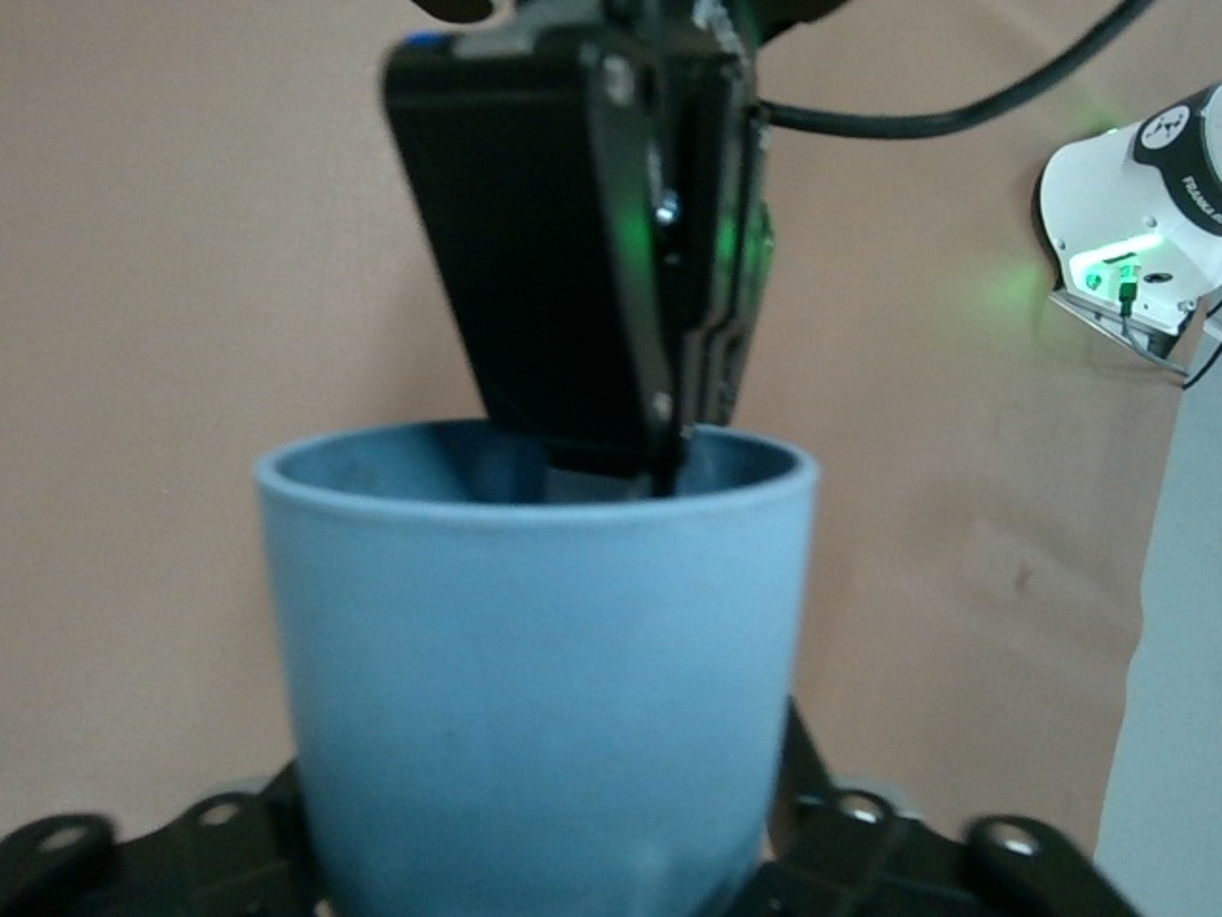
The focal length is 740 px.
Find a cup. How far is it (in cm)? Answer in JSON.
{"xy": [537, 686], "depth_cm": 8.1}
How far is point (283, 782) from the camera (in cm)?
11.6
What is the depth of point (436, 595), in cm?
7.8
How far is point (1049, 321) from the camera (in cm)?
70.3
